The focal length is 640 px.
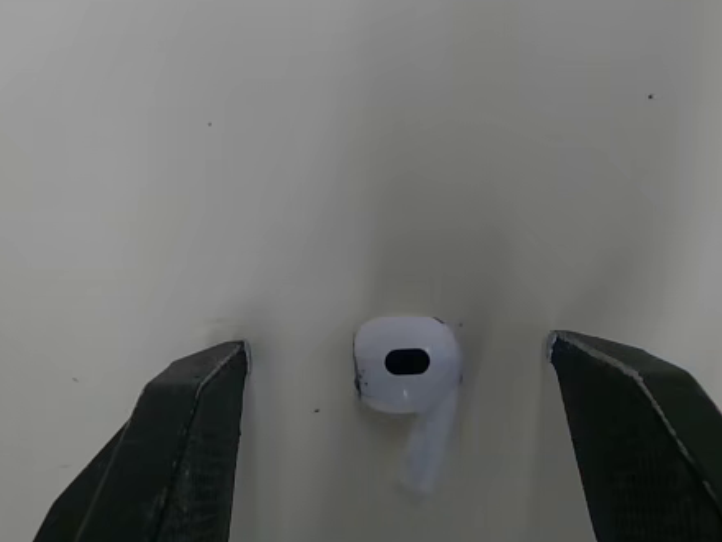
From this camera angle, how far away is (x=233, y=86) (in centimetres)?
9.7

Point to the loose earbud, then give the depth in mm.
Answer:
[407, 373], 100 mm

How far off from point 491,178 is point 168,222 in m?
0.05

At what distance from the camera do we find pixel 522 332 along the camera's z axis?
103 mm

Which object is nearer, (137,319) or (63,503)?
(63,503)

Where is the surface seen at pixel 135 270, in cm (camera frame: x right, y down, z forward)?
(-3.6, 0.0, 10.1)

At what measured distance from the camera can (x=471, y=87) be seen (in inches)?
3.85

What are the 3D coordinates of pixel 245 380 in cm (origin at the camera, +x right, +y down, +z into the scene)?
(-1.8, 1.7, 9.9)

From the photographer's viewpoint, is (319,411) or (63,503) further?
(319,411)

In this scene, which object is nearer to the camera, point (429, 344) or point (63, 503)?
point (63, 503)

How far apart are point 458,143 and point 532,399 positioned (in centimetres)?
4.3

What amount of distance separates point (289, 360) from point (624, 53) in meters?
0.07

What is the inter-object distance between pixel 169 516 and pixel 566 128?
78 millimetres

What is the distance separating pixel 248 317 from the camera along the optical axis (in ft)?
0.34

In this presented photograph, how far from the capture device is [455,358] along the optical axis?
10.1 cm

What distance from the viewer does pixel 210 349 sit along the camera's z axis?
95 mm

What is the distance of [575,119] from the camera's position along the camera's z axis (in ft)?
0.33

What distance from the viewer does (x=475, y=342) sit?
10.3cm
